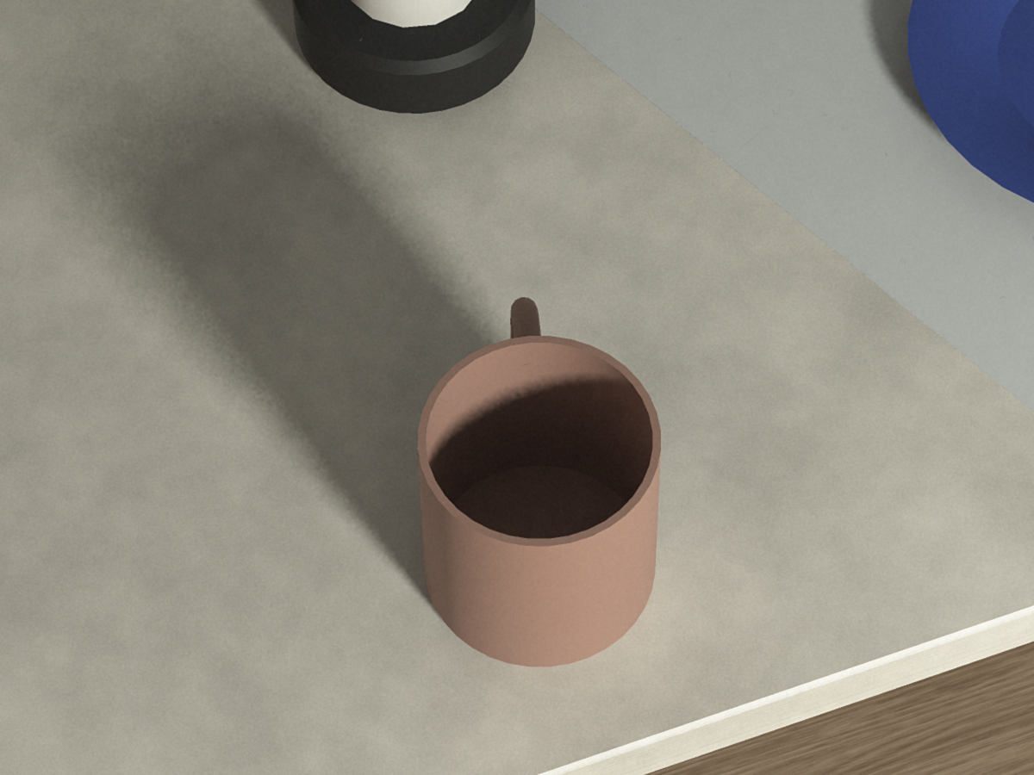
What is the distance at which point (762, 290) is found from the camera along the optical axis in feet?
5.211

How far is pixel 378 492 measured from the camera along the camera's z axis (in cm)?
154.3

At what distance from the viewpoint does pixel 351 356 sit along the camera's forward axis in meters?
1.574

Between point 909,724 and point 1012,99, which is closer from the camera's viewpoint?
point 1012,99

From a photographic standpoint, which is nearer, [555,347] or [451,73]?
[555,347]

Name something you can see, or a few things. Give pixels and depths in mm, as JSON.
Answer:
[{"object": "mug", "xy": [539, 476], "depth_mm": 1541}]

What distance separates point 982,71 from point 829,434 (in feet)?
0.589

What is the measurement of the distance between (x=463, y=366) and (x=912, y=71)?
0.269 meters

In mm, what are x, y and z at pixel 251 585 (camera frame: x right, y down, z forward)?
(-101, 75, 1522)

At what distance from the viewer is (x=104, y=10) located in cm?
166.1

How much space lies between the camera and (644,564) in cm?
148.2

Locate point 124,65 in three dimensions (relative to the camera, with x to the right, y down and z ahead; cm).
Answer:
(-16.1, -13.2, 164.6)

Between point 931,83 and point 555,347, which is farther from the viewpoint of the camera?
point 931,83

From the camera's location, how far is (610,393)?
1478 millimetres

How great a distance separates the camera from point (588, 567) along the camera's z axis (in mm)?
1443

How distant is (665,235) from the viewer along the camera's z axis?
1602 millimetres

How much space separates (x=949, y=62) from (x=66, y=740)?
45.4cm

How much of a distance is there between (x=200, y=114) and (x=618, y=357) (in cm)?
20.5
